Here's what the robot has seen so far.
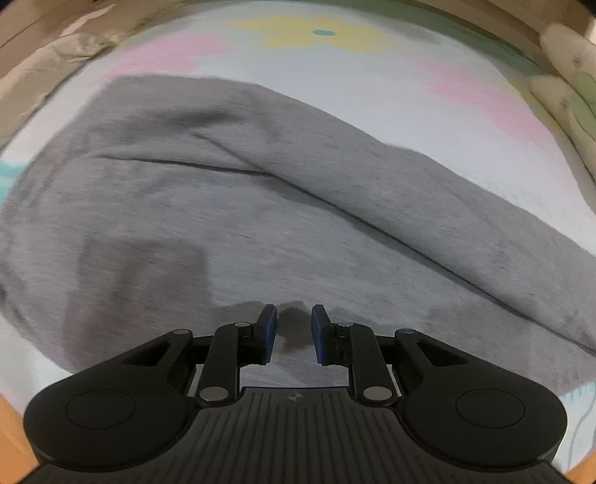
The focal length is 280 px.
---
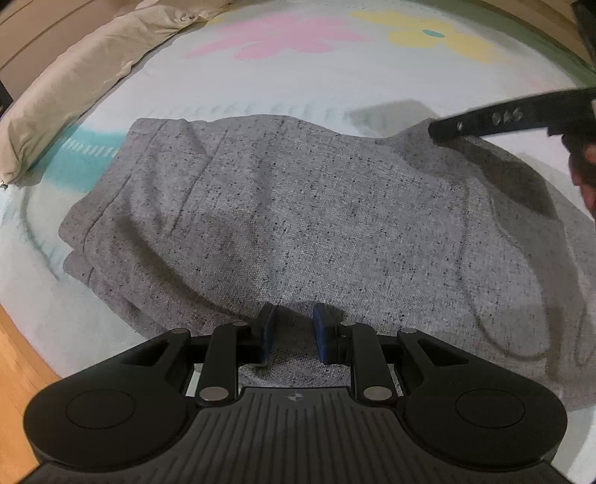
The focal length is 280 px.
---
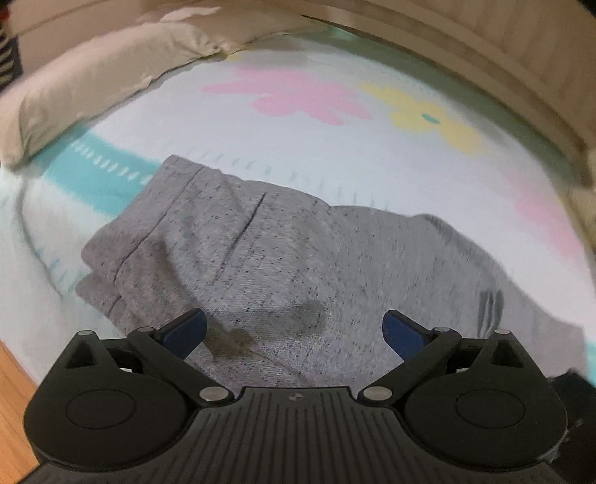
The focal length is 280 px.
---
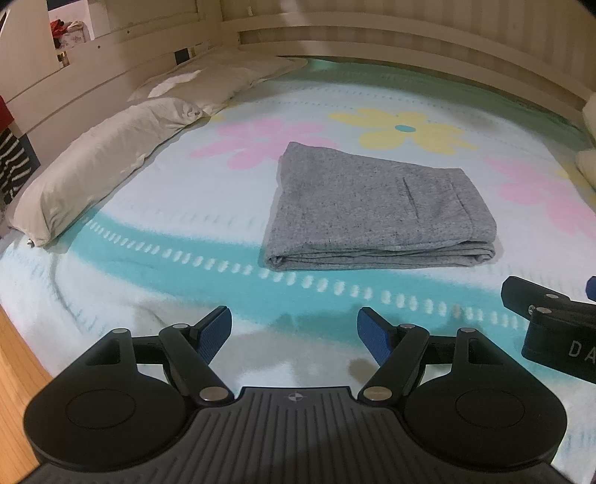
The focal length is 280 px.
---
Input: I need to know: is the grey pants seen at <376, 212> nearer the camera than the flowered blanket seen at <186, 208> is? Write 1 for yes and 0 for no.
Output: 1
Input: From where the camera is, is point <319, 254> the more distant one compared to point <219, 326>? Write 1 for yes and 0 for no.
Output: 1
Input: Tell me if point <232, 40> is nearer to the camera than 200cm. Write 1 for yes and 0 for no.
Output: 1
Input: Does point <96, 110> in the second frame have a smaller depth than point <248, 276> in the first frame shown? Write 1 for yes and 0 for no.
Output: 0
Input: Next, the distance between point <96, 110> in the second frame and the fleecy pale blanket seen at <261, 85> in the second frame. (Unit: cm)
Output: 28.1
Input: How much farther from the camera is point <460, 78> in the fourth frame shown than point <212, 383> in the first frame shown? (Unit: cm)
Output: 80.5
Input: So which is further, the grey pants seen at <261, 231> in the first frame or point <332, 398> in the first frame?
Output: grey pants seen at <261, 231> in the first frame
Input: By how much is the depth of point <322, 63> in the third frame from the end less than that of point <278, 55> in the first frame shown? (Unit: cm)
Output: 5.6
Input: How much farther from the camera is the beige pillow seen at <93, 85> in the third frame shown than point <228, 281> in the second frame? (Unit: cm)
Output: 13.5
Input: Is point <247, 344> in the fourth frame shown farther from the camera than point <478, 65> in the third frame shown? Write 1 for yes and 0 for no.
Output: 0
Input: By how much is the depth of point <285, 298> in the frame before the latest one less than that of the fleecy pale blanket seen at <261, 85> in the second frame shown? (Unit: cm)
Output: 9.7
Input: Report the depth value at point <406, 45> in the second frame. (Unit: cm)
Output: 35.1
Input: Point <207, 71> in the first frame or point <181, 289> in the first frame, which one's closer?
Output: point <181, 289> in the first frame
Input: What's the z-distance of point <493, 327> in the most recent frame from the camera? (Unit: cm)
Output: 23.6
